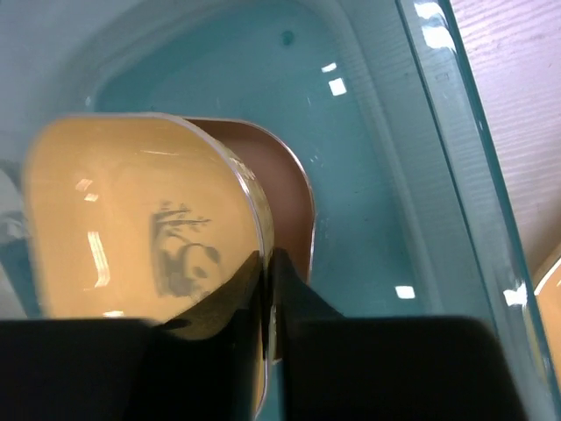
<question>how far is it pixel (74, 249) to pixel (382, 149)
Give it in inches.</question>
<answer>Around 6.9 inches</answer>
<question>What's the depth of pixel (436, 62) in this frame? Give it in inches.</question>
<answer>Around 7.1 inches</answer>
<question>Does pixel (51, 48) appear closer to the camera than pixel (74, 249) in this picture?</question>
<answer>Nope</answer>
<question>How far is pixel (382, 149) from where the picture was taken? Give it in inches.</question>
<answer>Around 7.7 inches</answer>
